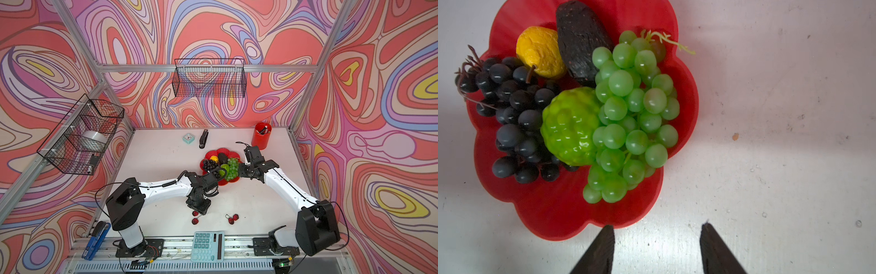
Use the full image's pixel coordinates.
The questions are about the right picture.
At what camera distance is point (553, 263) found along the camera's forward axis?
0.789 ft

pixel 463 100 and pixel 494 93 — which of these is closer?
pixel 494 93

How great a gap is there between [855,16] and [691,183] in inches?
8.59

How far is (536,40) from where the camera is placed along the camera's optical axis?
0.187 meters

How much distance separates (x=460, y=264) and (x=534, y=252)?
0.131m

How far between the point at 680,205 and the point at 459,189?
0.326 metres

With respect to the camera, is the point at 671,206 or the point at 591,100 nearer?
the point at 591,100

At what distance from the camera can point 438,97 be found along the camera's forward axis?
0.292 metres

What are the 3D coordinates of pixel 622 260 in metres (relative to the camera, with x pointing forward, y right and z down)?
(0.220, -0.039, 0.133)

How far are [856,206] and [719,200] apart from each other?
0.391 feet

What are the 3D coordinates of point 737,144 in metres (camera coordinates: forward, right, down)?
(0.193, 0.084, 0.007)

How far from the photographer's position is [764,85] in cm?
18.8

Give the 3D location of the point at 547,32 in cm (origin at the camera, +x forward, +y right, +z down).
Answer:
(19.6, -11.7, -10.5)

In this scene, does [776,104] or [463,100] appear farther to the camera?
[463,100]

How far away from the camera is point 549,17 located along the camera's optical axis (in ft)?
0.689

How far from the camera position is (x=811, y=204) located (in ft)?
0.584

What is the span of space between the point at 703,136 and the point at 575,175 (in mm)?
156

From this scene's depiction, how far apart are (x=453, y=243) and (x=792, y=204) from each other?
44.7 centimetres

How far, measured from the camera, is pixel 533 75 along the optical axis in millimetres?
191

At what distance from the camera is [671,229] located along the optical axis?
20.7cm

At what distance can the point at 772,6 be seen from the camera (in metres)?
0.187

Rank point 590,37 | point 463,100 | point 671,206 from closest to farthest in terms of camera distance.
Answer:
1. point 590,37
2. point 671,206
3. point 463,100

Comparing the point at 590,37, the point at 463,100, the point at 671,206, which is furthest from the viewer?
the point at 463,100
